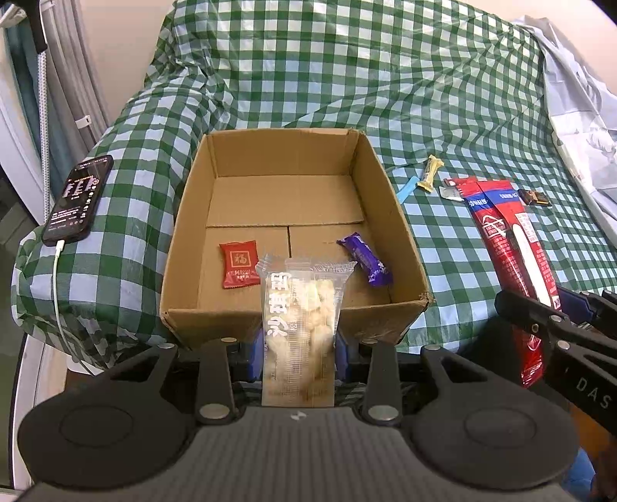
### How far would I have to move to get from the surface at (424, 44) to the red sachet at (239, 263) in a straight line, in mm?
749 mm

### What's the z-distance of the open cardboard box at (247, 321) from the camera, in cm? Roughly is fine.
27 cm

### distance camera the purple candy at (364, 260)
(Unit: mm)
387 mm

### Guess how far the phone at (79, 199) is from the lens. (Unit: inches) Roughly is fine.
11 in

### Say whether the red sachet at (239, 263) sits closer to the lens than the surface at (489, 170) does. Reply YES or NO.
YES

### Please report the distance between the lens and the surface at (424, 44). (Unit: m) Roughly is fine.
0.57 m

